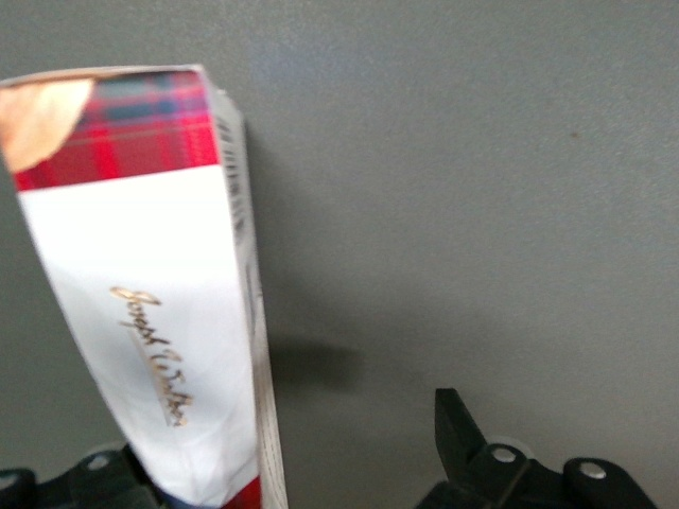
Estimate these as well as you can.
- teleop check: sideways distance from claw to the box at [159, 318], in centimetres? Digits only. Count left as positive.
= 2.6
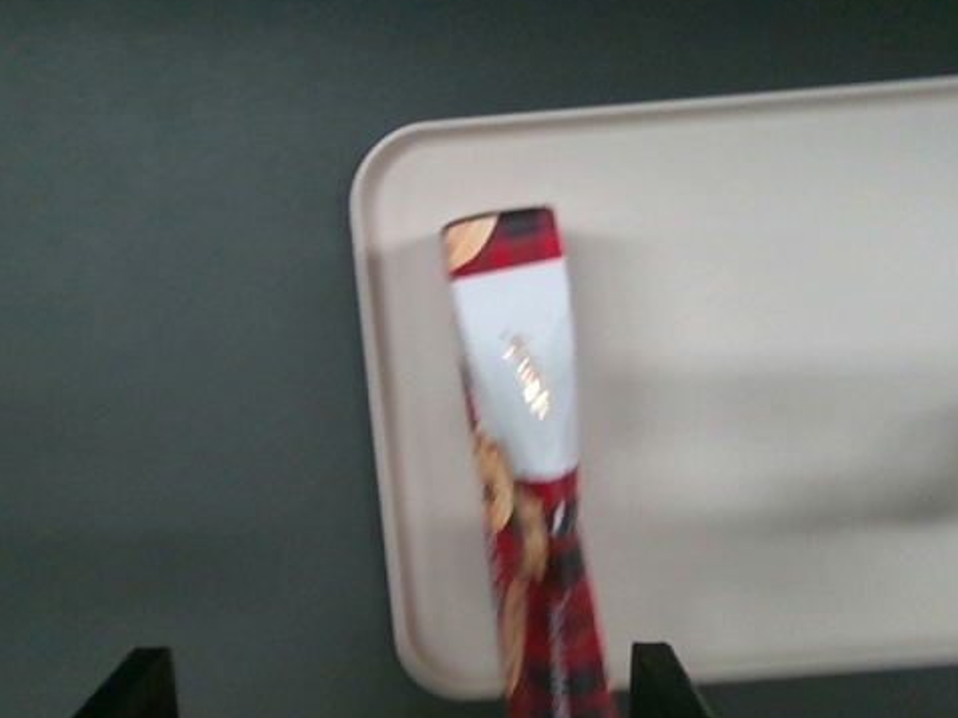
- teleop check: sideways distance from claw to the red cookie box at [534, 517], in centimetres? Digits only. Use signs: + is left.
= -4.1
